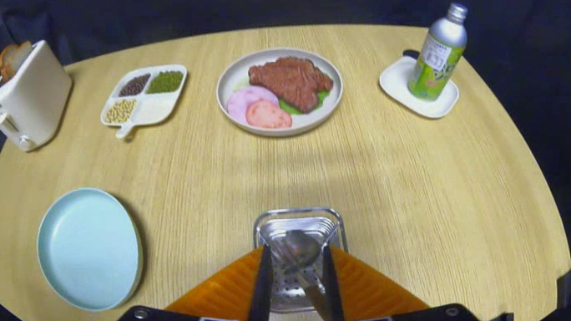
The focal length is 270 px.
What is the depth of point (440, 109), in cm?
42.0
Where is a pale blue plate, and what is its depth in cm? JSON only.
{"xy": [89, 249], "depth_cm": 27.4}
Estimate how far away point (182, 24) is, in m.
0.655
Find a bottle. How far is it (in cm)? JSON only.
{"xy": [446, 38], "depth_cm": 33.0}
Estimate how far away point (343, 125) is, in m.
0.405
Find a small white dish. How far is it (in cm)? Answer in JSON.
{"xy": [234, 78], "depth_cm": 46.3}
